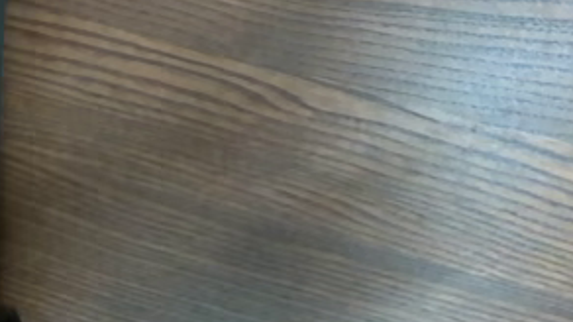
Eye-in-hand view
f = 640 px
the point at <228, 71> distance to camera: 31.4 cm.
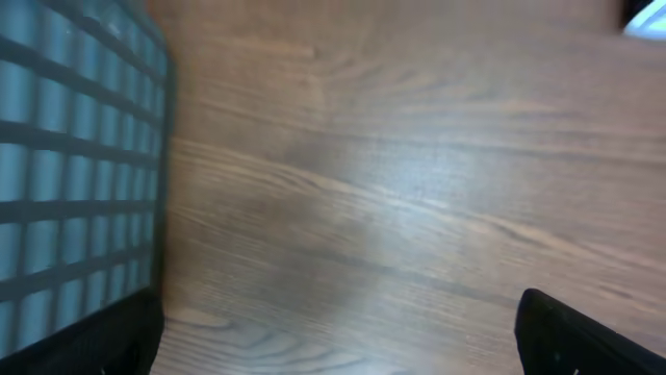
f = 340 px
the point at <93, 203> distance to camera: 20.9 cm.
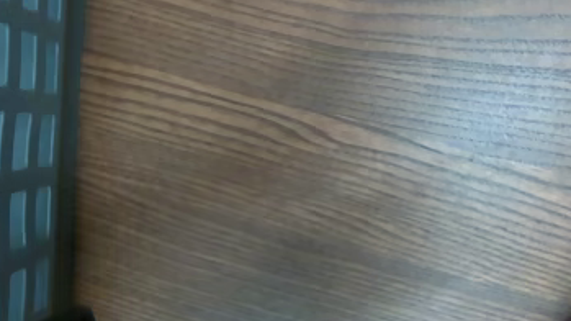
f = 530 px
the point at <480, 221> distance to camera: 29.8 cm.
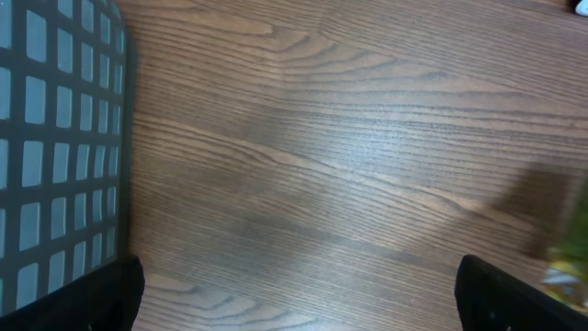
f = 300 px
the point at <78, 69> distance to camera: 20.8 cm.
